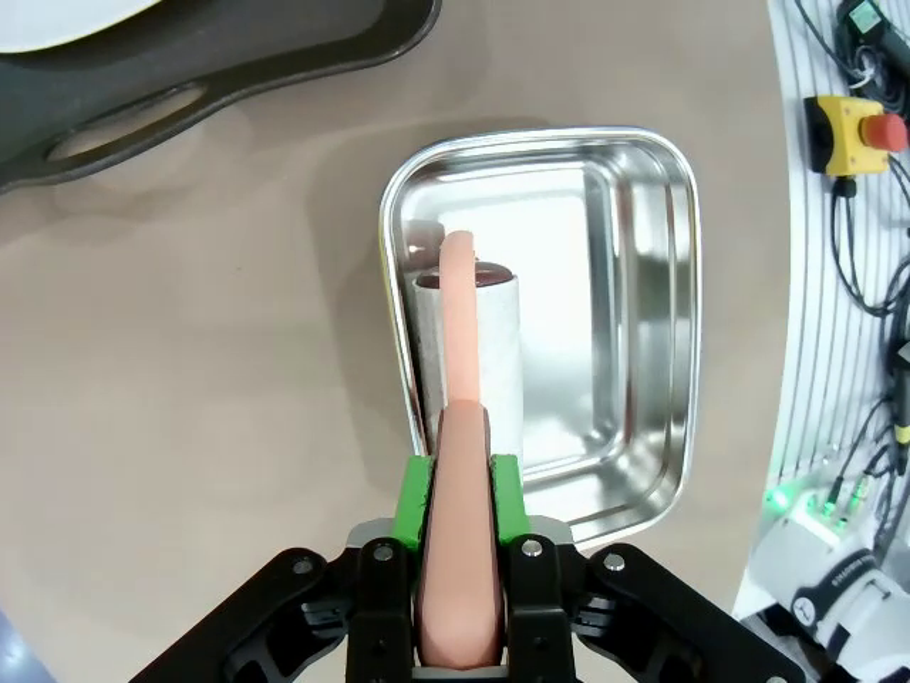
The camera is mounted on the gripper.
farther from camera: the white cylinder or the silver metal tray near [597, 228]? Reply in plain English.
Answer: Farther: the silver metal tray
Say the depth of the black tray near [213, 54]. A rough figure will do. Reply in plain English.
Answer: I'd say 18 centimeters.
